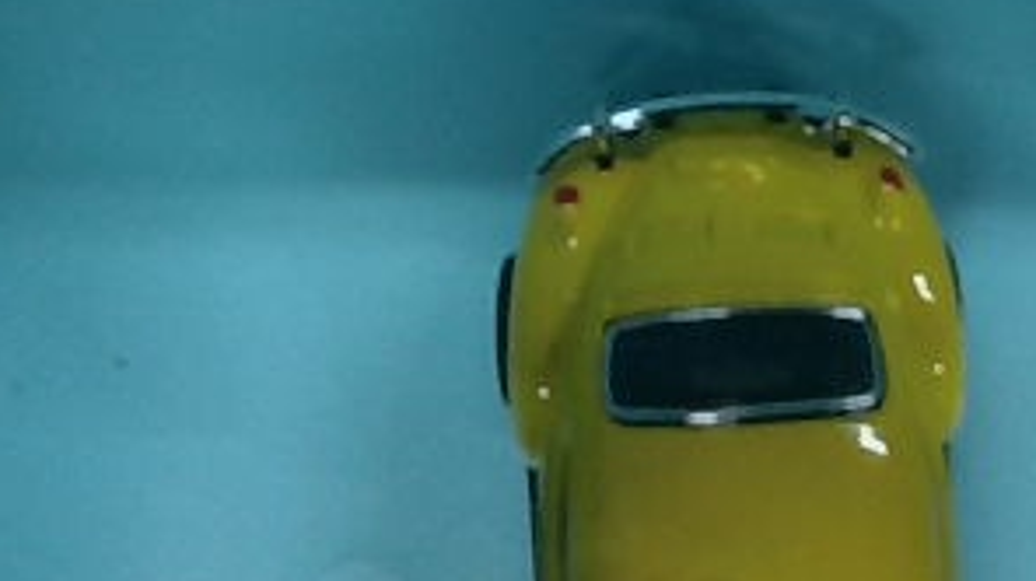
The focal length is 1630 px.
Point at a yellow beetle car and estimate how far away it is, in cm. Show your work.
Position in the image: (726, 288)
Edges: (538, 552), (954, 536)
Size in the image = sqrt((954 - 538)**2 + (552 - 536)**2) = 416 px
Actual size ~ 4.0 cm
Depth = focal length * actual size / size in the image = 1630 * 4.0 / 416 = 15.7 cm
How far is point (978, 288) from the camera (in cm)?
18.7
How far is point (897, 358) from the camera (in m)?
0.155
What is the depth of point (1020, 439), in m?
0.189
